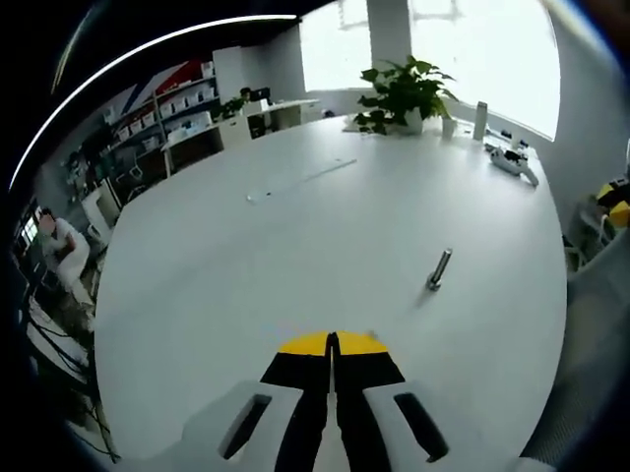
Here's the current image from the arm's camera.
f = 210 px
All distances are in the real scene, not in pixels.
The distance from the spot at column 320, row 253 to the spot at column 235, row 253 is 0.132 metres.
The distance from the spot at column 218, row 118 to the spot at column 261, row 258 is 3.265 metres.
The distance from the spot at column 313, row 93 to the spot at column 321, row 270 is 4.162 metres.
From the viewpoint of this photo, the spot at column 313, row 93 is 3.289 metres away.
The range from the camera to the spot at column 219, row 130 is 2.141 metres.
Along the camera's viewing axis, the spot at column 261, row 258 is 0.286 metres out.
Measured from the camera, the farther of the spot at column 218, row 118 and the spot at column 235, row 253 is the spot at column 218, row 118.
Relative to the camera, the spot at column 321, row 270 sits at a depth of 0.261 metres.
